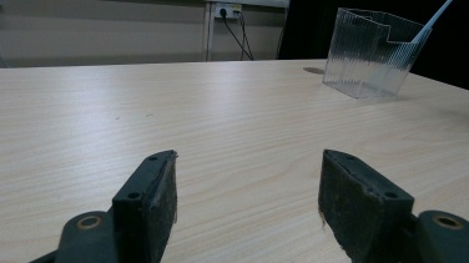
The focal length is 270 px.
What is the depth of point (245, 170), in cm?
22.5
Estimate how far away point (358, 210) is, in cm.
7.6
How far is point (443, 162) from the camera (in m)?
0.274
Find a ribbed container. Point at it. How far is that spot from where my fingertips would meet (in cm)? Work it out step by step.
Where the fingertips would meet: at (250, 167), depth ≈ 11.4 cm
Ribbed container: at (374, 51), depth ≈ 37.0 cm
Ahead = object depth − fingertip depth = 37.0 − 11.4 = 25.6 cm
Right of the fingertips ≈ 19.4 cm
Down from the fingertips ≈ -14.3 cm
Total distance = √(ahead² + right² + down²) = √(25.6² + 19.4² + (-14.3)²) = 35.2 cm
